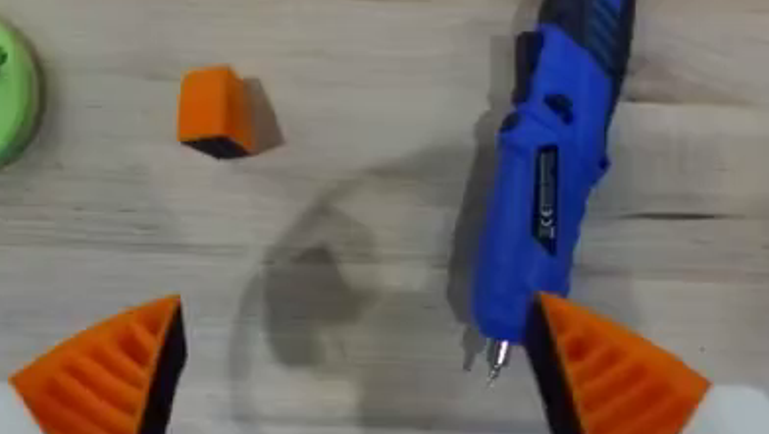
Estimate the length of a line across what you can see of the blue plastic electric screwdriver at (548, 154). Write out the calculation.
Physical size ≈ 5.2 cm
Edge pixels: (497, 145), (605, 166)
Size in pixels = √((605 − 497)² + (166 − 145)²) = 110 px
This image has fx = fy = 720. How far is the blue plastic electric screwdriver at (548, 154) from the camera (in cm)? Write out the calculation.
Distance from the camera = focal length × physical size ÷ size in pixels = 720 × 5.2 ÷ 110 = 34.0 cm
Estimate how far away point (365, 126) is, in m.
0.378
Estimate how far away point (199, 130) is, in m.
0.297
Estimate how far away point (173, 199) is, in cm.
38.2
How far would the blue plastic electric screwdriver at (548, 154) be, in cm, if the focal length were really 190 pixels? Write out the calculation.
Distance from the camera = focal length × physical size ÷ size in pixels = 190 × 5.2 ÷ 110 = 9.0 cm
